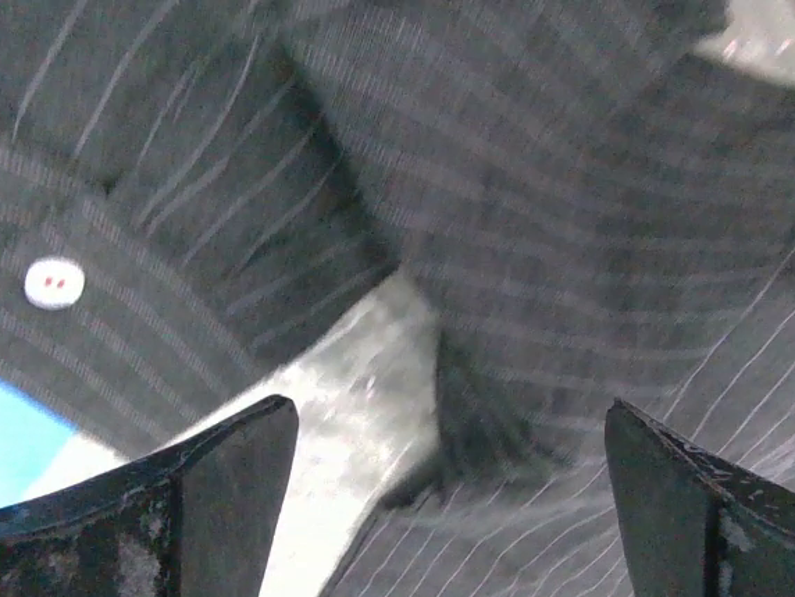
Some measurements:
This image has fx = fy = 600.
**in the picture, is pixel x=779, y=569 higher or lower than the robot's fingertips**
lower

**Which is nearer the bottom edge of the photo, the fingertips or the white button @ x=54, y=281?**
the fingertips

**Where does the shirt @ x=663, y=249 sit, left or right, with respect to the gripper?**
right

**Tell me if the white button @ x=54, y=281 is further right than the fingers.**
no

